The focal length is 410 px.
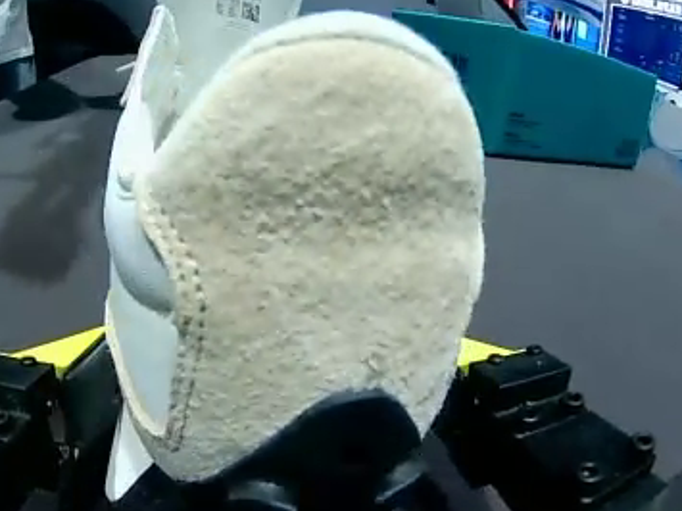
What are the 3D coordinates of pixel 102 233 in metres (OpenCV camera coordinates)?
(-0.132, -0.009, 0.200)

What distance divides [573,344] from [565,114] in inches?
13.19

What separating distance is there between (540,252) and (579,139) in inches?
10.81

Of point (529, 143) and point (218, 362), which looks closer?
point (218, 362)

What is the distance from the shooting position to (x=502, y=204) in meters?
0.311

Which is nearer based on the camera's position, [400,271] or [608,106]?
[400,271]

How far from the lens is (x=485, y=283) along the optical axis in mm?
218

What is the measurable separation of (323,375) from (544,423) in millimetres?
48

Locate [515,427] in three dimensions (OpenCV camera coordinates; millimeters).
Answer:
(34, 33, 68)

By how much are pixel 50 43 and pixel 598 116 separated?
272.6 cm

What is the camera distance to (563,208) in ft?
1.058

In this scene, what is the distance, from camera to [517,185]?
0.354 metres

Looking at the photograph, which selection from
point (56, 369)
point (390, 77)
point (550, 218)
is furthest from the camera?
point (550, 218)

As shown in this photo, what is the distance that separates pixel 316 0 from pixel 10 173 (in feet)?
8.043

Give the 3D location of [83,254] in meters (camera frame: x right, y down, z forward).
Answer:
(-0.132, 0.004, 0.181)

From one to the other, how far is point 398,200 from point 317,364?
0.023 m

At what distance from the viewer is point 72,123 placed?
0.339m

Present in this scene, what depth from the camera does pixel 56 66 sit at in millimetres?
1843

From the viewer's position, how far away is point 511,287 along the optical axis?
21.8 centimetres

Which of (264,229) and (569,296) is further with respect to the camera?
(569,296)

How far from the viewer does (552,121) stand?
40.8cm

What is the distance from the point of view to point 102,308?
155mm

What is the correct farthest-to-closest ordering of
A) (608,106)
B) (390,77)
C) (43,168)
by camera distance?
(608,106) > (43,168) > (390,77)
